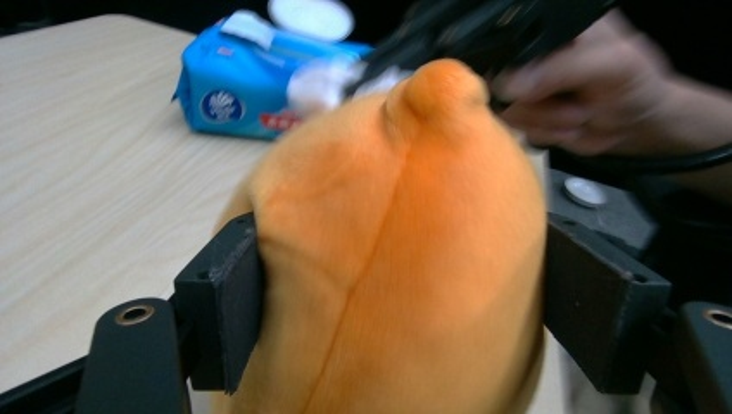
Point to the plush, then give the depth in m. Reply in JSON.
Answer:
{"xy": [397, 250], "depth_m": 0.074}

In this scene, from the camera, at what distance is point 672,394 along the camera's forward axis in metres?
0.061

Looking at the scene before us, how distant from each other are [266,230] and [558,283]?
0.214ft

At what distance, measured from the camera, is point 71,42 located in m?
0.427

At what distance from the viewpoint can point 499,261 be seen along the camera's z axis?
0.075 m

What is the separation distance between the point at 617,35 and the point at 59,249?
32.4 centimetres

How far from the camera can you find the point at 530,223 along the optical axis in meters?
0.081

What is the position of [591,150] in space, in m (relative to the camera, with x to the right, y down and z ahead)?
(0.137, -0.034, 0.227)

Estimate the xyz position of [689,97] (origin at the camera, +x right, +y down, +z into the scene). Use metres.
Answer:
(0.181, -0.062, 0.208)

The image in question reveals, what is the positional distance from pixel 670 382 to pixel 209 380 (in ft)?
0.266

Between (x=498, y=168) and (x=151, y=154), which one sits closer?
(x=498, y=168)

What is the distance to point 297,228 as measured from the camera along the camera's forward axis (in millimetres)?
80

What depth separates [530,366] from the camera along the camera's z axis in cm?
8.3

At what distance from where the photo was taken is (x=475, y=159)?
0.252 ft

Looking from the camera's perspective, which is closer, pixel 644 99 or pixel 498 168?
pixel 498 168

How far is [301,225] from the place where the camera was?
0.080 metres

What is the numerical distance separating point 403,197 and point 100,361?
5.6 cm

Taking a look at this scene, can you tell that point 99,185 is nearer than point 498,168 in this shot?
No
